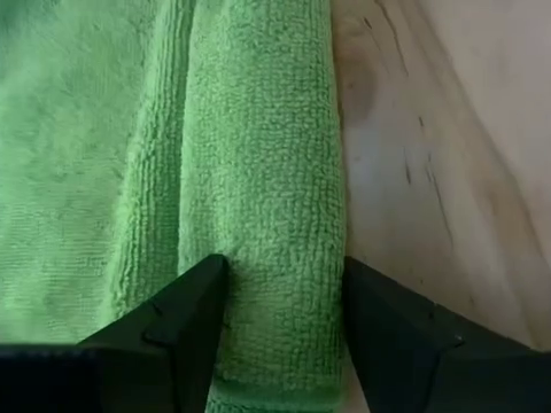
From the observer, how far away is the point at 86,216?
0.446 feet

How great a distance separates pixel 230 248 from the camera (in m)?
0.104

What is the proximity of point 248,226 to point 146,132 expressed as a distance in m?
0.052

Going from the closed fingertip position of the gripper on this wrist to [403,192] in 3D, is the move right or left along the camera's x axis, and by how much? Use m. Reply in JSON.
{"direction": "right", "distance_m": 0.033}

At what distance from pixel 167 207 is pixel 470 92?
0.097 metres

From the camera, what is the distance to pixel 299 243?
9.9cm

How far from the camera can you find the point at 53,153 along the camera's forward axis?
14.5 centimetres

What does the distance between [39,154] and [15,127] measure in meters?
0.020

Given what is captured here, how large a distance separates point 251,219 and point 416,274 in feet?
0.155

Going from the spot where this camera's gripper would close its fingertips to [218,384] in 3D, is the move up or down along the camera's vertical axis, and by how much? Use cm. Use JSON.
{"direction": "down", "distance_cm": 2.8}

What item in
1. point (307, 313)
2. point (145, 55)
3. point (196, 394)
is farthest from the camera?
point (145, 55)

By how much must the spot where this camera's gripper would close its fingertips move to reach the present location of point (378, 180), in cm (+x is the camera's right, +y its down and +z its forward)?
(2.6, -2.8, 0.1)

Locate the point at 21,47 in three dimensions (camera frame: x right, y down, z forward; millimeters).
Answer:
(-114, -71, 159)

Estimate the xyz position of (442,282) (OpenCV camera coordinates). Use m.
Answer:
(0.044, 0.020, 0.101)

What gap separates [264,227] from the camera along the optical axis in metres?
0.101

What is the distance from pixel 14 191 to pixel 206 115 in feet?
0.315

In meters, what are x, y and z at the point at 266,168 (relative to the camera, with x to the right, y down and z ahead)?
(-0.003, -0.011, 0.104)

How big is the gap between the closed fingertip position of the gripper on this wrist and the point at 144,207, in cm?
5.1

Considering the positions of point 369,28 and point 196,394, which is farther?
point 369,28

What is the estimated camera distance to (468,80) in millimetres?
108

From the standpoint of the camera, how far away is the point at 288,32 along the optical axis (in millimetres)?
110

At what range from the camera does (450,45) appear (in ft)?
0.366

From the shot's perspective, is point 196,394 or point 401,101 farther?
point 401,101

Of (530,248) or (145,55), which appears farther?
(145,55)

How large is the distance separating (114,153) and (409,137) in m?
0.103

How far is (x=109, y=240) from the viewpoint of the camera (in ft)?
0.428

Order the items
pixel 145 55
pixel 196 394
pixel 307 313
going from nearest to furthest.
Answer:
pixel 196 394
pixel 307 313
pixel 145 55
